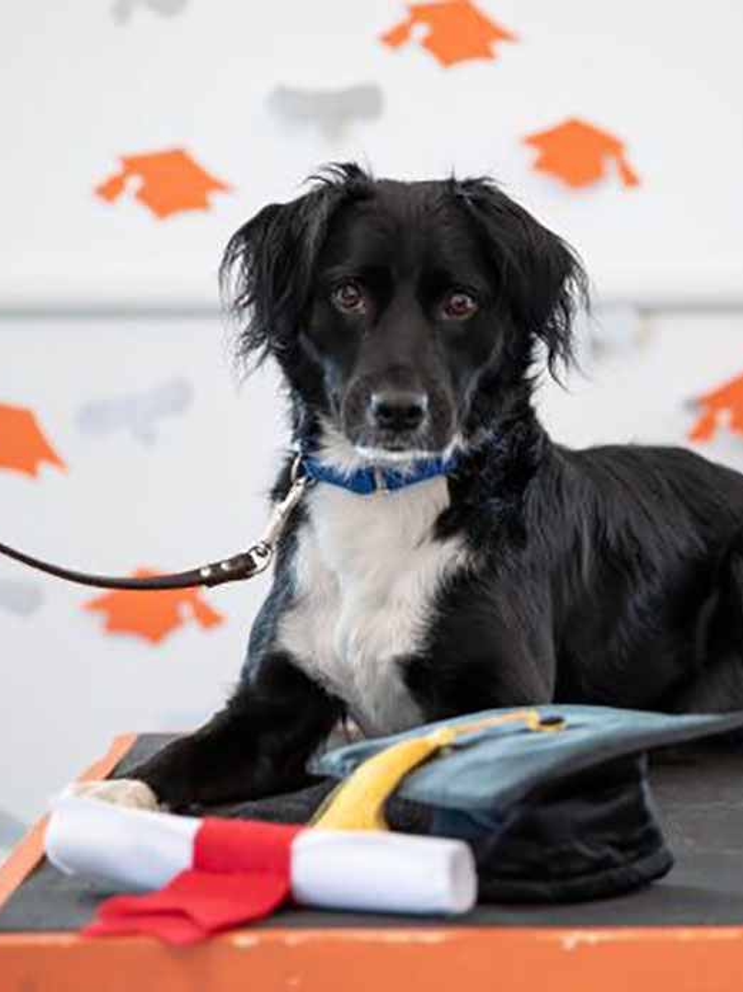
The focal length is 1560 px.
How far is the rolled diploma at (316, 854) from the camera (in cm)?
123.4
